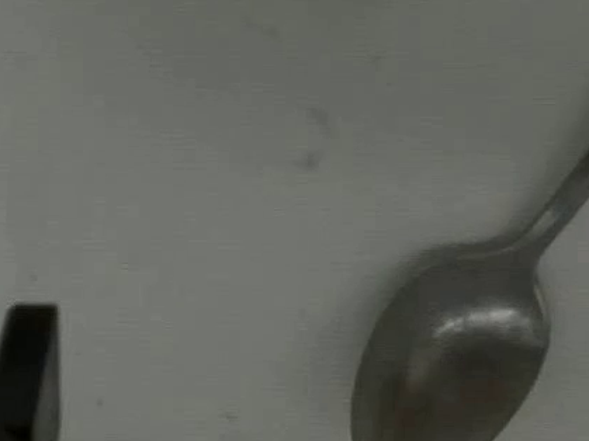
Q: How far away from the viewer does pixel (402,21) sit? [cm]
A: 26.1 cm
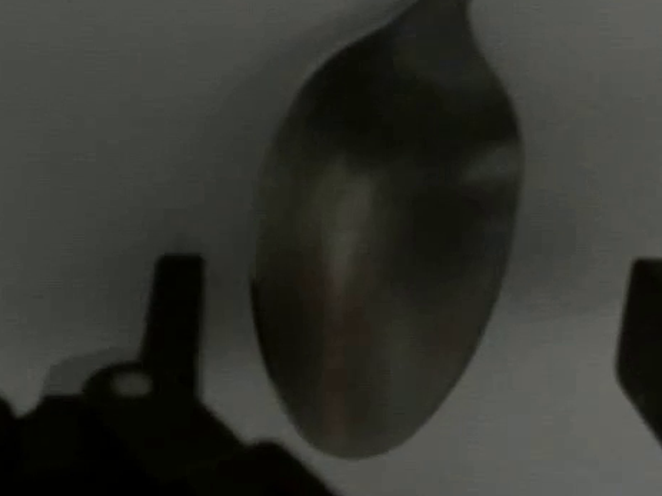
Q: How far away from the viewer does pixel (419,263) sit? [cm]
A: 15.4 cm
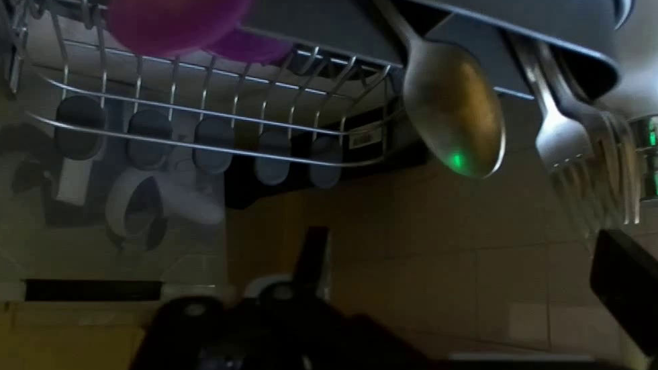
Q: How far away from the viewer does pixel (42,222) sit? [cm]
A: 57.1 cm
